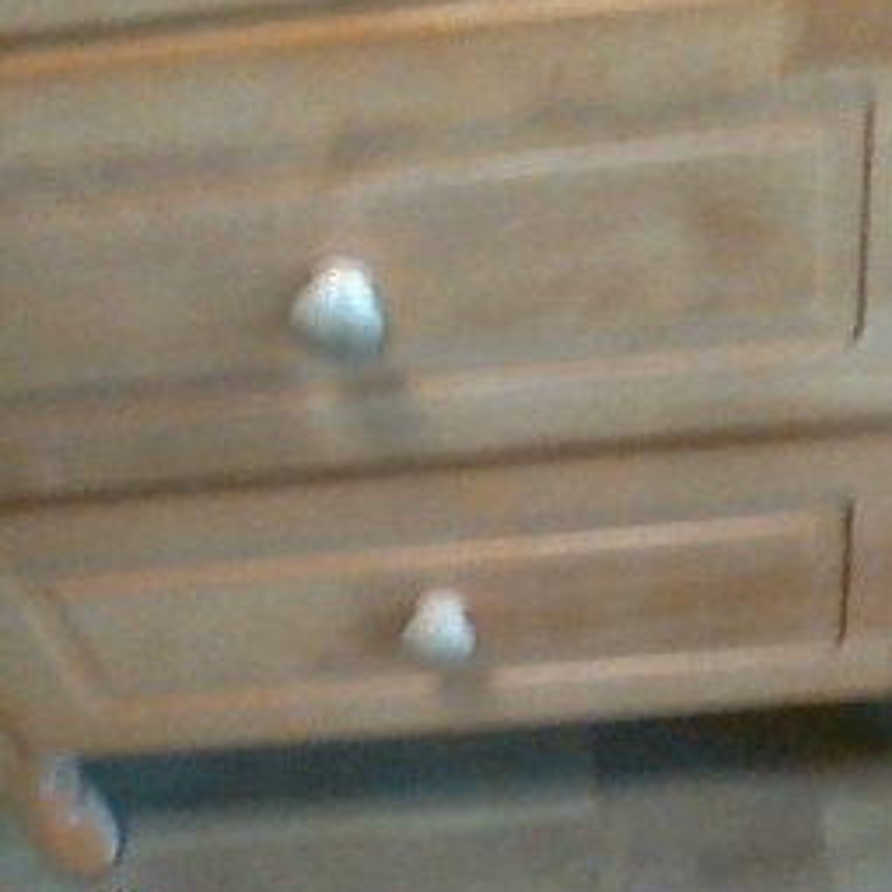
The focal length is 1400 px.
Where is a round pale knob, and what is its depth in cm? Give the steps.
Location: (334, 309)
Edges: (339, 260), (339, 358)
Span in pixels = 358 - 260 = 98 px
Physical span ≈ 2.8 cm
Depth = focal length · physical span / span in pixels = 1400 · 2.8 / 98 = 40.0 cm
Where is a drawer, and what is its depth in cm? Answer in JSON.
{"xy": [694, 578], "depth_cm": 50.9}
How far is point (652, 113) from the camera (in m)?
0.360
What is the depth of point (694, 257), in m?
0.394
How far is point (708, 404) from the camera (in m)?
0.438
